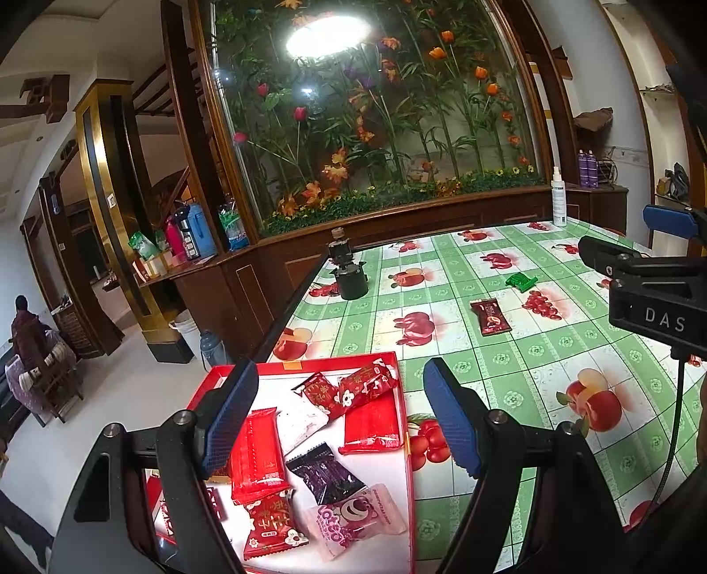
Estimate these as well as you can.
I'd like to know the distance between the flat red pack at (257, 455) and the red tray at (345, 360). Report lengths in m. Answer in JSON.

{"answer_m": 0.161}

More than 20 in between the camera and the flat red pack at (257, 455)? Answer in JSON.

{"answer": false}

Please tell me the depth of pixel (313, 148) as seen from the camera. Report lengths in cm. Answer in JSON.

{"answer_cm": 133.0}

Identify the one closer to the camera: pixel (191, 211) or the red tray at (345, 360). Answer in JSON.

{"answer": "red tray at (345, 360)"}

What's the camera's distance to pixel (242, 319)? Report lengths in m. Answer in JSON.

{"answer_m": 1.573}

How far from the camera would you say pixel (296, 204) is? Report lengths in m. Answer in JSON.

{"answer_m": 1.468}

